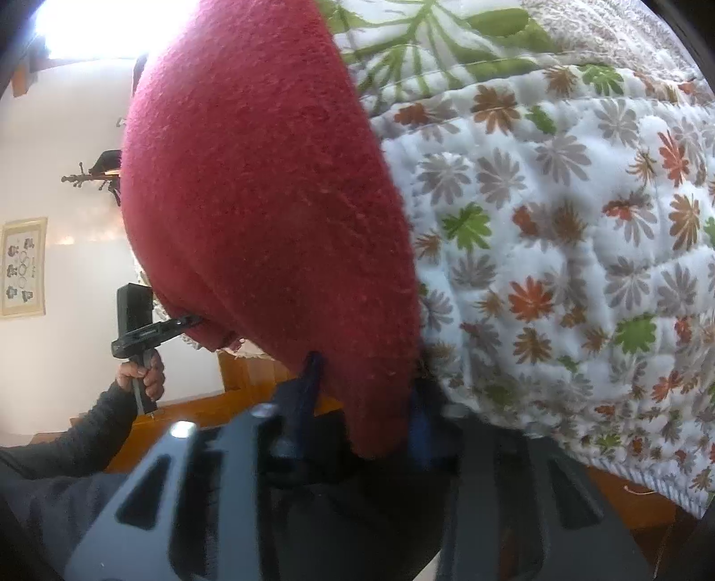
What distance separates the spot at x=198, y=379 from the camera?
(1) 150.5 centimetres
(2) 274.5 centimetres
(2)
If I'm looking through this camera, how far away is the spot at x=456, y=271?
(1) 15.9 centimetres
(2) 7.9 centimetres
(2)
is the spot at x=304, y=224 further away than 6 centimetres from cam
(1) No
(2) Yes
(2)
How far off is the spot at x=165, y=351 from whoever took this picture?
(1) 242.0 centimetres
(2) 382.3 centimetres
(1)
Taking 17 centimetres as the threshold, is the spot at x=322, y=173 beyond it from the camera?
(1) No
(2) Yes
(1)
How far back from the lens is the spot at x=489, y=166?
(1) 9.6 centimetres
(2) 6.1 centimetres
(2)
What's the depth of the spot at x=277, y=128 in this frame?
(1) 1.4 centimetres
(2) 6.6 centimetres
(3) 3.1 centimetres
(2)
